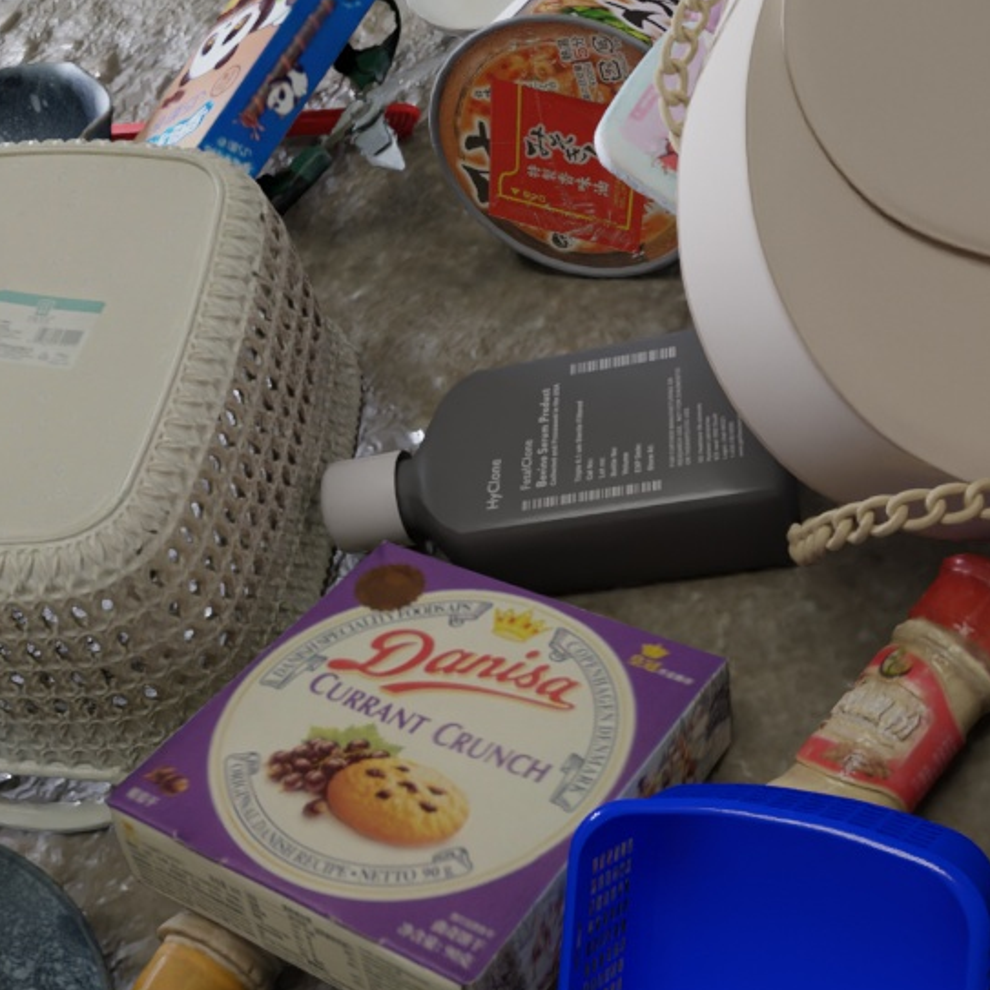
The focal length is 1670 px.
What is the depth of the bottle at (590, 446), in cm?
61.9
